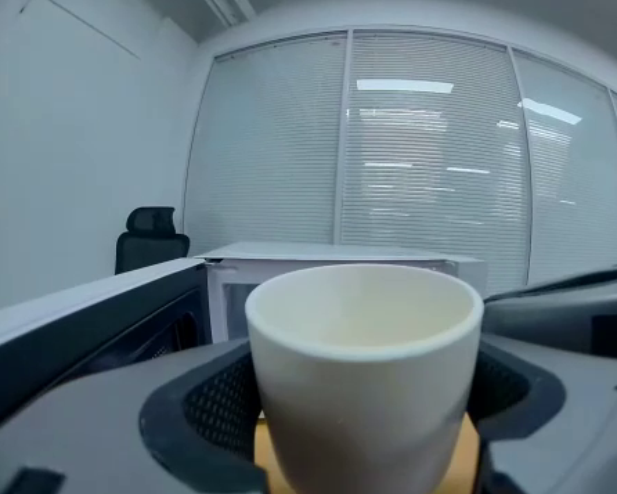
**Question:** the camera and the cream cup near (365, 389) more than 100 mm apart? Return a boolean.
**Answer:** false

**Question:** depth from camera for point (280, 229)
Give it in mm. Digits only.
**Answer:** 1240

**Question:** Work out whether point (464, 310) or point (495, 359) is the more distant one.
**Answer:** point (464, 310)

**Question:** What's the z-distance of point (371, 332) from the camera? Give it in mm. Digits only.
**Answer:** 118

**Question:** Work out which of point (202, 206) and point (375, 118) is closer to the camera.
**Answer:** point (375, 118)

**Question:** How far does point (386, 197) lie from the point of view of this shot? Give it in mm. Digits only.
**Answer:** 1024

